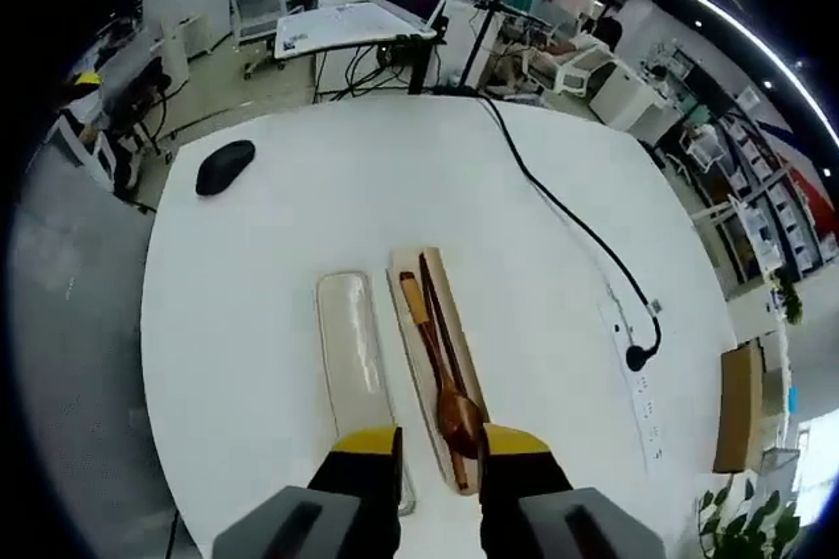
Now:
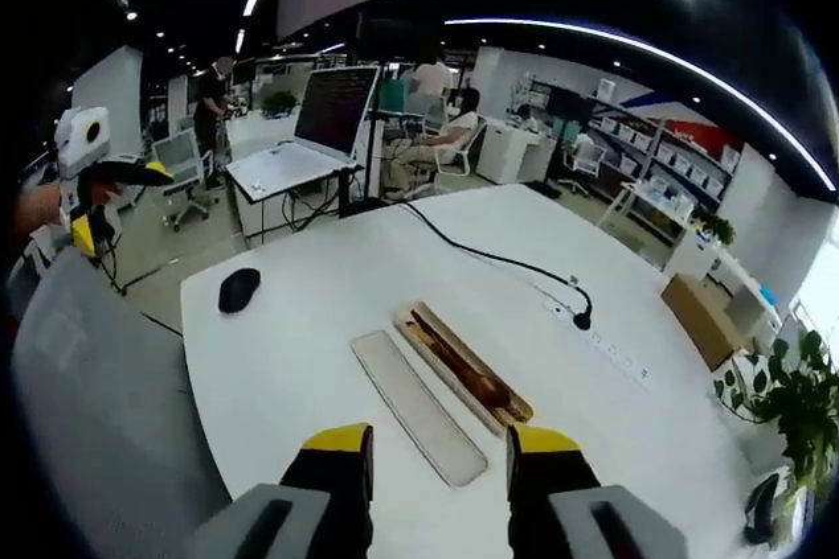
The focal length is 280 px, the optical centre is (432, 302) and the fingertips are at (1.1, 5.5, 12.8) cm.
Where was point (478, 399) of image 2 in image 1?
[442, 434]
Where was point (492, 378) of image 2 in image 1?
[474, 404]
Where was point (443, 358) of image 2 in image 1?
[427, 349]
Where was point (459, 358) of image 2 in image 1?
[447, 359]
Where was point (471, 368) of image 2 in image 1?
[457, 376]
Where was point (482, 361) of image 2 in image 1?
[474, 371]
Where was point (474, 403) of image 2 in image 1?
[436, 434]
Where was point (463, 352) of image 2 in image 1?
[458, 348]
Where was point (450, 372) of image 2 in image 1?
[427, 371]
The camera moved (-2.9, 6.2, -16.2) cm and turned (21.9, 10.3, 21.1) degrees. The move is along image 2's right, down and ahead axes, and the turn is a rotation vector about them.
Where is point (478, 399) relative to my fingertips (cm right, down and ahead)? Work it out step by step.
Match in image 1: (442, 434)
Lens distortion: small
Without the rotation = (442, 434) rotated by (-21.9, -10.3, -21.1) degrees = (473, 591)
Shift in y = 591 − 399 = 192 px
Pixels from centre = 591 − 302 = 289 px
Depth = (focal length × move down − pixels from centre × move ahead) ÷ shift = (280 × 6.2 − 289 × (-16.2)) ÷ 192 = (1736 − (-4681.8)) ÷ 192 = 6417.8 ÷ 192 = 33.4 cm
Right of the camera ≈ 5.8 cm
Down from the camera ≈ 12.3 cm
From the fingertips = (right, down, depth) − fingertips = (5.8, 12.3, 33.4) − (1.1, 5.5, 12.8) = (4.7, 6.8, 20.6) cm
Between the fingers? no
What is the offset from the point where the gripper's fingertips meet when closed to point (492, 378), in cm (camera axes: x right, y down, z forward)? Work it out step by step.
Match in image 1: (474, 404)
Lens distortion: small
Without the rotation = (474, 404) rotated by (-21.9, -10.3, -21.1) degrees = (491, 526)
Shift in y = 526 − 378 = 148 px
Pixels from centre = 526 − 302 = 224 px
Depth = (focal length × move down − pixels from centre × move ahead) ÷ shift = (280 × 6.2 − 224 × (-16.2)) ÷ 148 = (1736 − (-3628.8)) ÷ 148 = 5364.8 ÷ 148 = 36.2 cm
Right of the camera ≈ 8.2 cm
Down from the camera ≈ 10.4 cm
From the fingertips = (right, down, depth) − fingertips = (8.2, 10.4, 36.2) − (1.1, 5.5, 12.8) = (7.1, 4.9, 23.4) cm
Between the fingers? no
